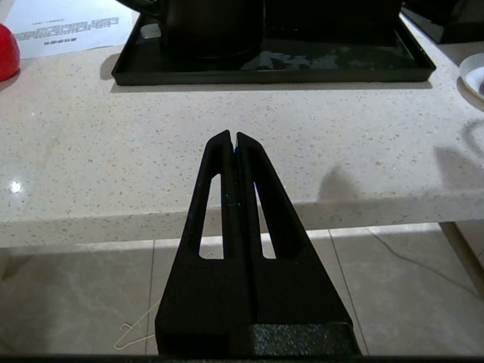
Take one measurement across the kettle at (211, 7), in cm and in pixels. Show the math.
Actual size ≈ 16.3 cm
Edge pixels: (128, 7), (263, 7)
Size in pixels = 263 − 128 = 135 px
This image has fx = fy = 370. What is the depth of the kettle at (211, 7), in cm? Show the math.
Distance = focal length × actual size ÷ size in pixels = 370 × 16.3 ÷ 135 = 44.7 cm
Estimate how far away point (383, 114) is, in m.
0.364
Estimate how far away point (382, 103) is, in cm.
37.5
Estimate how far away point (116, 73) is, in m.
0.419
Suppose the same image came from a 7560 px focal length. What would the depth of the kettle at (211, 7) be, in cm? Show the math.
Distance = focal length × actual size ÷ size in pixels = 7560 × 16.3 ÷ 135 = 912.8 cm
